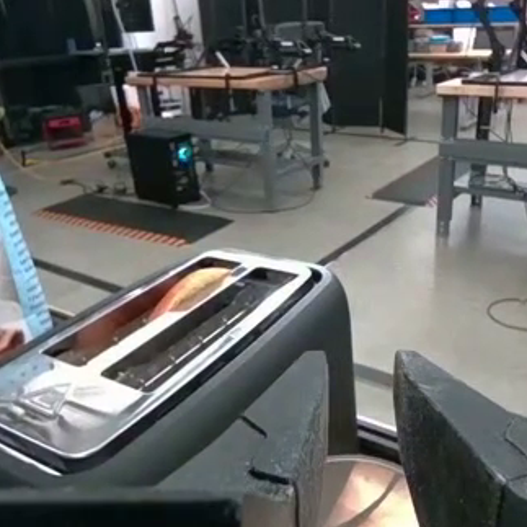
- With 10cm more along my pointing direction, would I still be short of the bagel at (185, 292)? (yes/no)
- Yes.
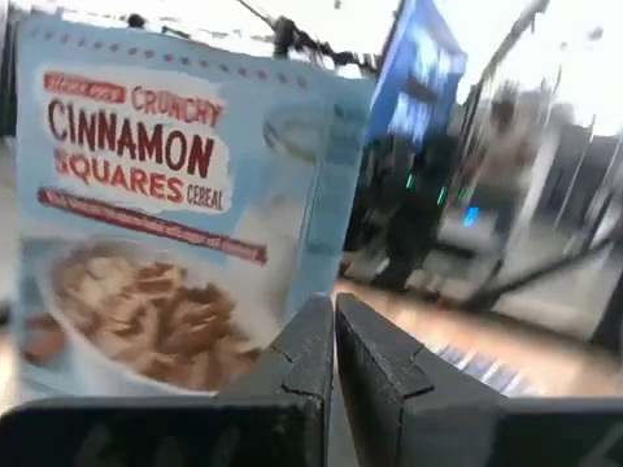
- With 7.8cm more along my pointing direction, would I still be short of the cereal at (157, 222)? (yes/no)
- Yes.
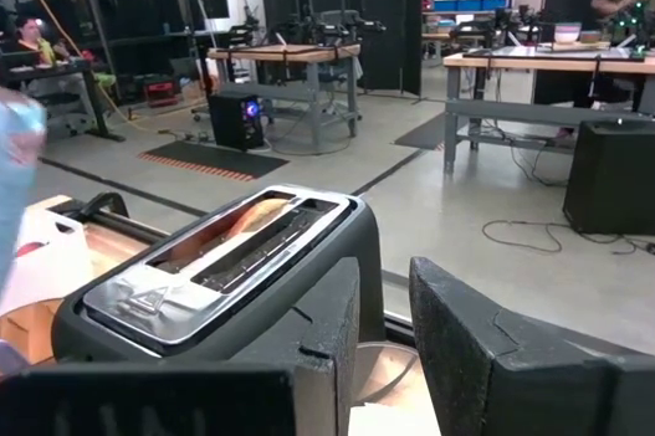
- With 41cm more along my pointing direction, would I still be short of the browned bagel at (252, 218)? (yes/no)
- No.
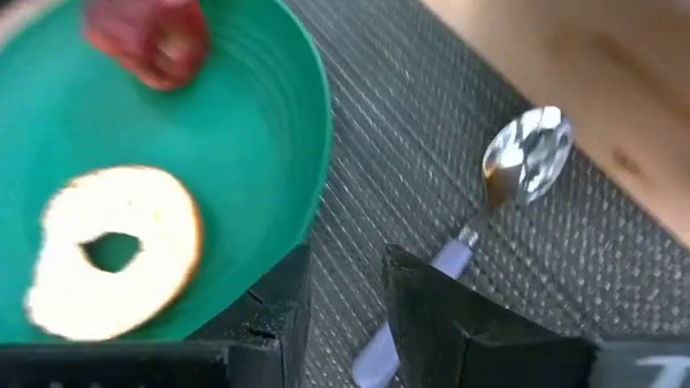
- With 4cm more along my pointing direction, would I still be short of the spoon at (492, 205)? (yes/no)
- Yes.
